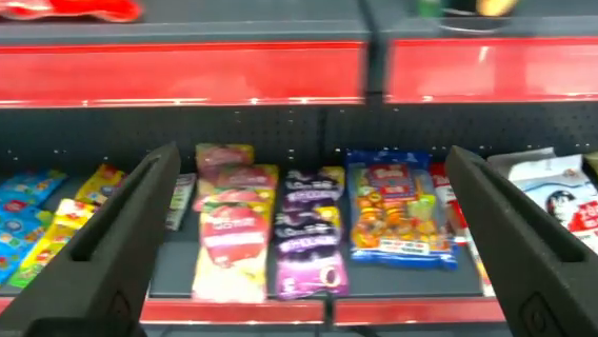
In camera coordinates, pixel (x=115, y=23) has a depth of 236 millimeters.
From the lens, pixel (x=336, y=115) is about 634 millimeters away.
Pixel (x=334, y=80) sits 227 millimeters from the camera.
